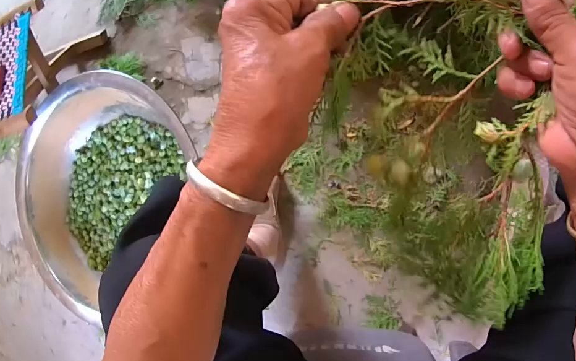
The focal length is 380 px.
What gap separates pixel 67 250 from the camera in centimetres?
72.7

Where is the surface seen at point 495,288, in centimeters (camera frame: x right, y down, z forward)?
(15.6, 8.6, 25.4)

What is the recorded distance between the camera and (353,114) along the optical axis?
0.662 meters

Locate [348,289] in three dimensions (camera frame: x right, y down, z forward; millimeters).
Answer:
(107, 203, 682)

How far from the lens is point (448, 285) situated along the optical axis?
303mm

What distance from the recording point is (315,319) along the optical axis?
0.703 m

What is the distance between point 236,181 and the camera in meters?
0.199

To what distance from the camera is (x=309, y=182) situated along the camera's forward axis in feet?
2.243

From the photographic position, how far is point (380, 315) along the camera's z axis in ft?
2.203

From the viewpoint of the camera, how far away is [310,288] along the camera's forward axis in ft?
2.294

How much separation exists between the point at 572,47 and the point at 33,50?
33.85 inches

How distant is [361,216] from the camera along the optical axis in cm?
67.1

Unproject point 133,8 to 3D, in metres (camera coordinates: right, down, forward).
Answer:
(-0.366, -0.371, 0.747)
